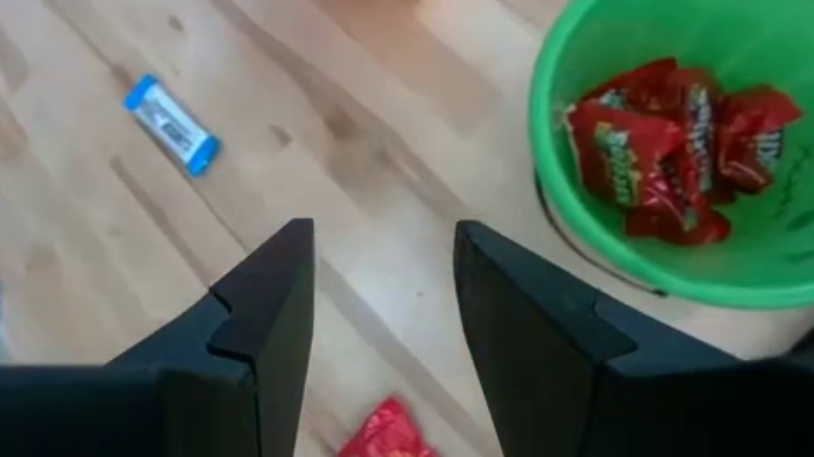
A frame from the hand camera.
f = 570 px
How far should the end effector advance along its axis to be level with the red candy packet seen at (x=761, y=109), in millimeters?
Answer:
190 millimeters in the pointing direction.
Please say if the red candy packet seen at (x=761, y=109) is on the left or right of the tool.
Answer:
My answer: right.
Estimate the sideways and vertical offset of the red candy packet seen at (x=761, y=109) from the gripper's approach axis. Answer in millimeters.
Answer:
The gripper should go 210 millimeters right and 26 millimeters down.
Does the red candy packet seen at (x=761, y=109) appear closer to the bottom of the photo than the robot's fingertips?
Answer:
No.
